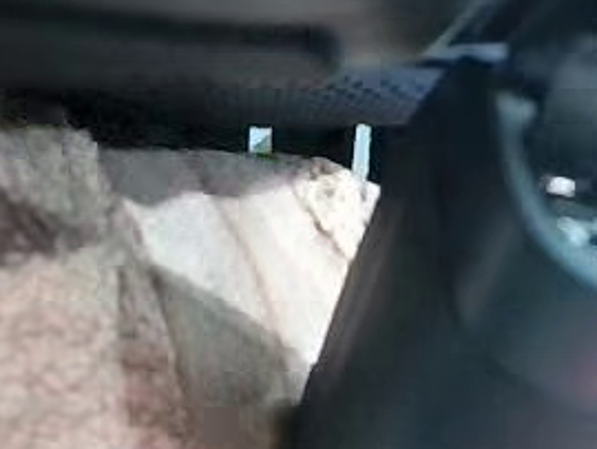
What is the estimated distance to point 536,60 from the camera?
2.29 inches

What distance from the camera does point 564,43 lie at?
0.056 metres

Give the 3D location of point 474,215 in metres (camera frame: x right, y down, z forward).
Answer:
(0.015, -0.001, 0.057)

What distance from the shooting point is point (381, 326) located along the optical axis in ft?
0.218

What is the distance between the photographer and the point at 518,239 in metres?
0.054

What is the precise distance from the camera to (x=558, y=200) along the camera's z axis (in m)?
0.057

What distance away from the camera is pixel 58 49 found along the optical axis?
2.66 inches

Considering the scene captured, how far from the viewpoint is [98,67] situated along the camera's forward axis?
71 mm

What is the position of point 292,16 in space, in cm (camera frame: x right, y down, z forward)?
(-0.1, -1.8, 6.1)

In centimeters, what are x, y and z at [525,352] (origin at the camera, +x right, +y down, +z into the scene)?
(1.9, 1.1, 5.5)

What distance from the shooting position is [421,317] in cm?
6.1

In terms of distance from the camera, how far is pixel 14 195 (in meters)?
0.079
